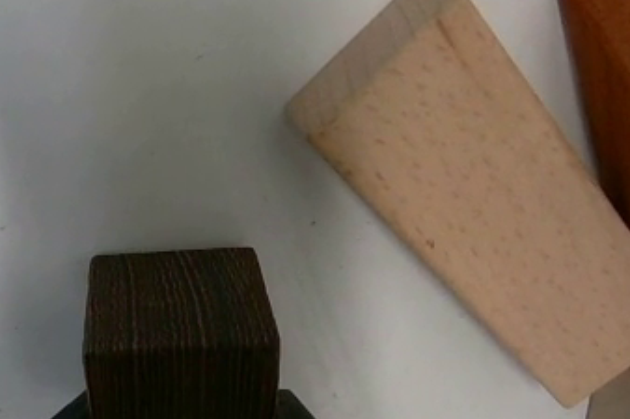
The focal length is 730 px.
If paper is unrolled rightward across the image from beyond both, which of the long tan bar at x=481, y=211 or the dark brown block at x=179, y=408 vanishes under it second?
the long tan bar
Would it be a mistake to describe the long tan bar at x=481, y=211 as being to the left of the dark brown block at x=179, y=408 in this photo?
yes
